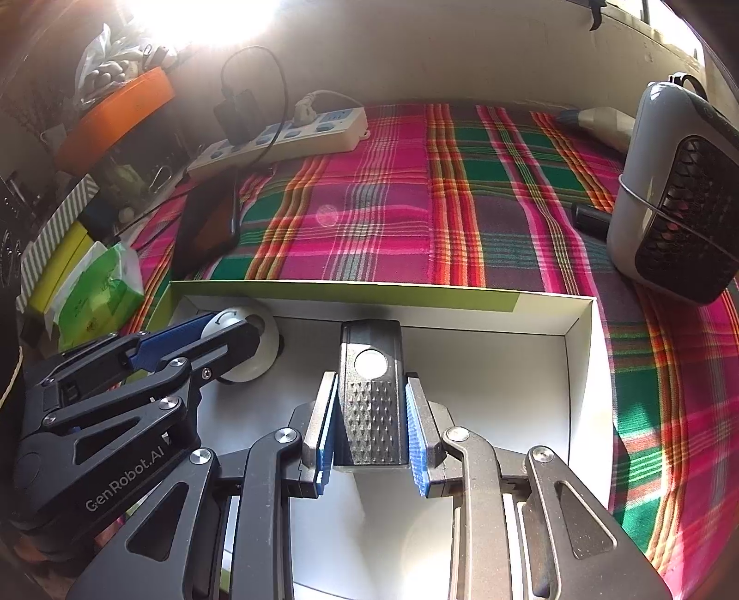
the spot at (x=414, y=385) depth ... 106 mm
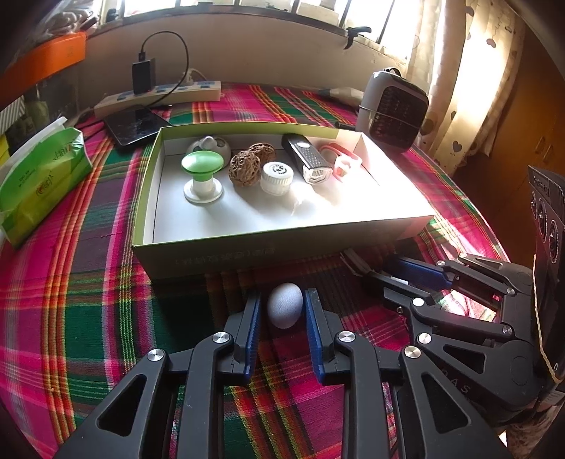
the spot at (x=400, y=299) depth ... 115 mm
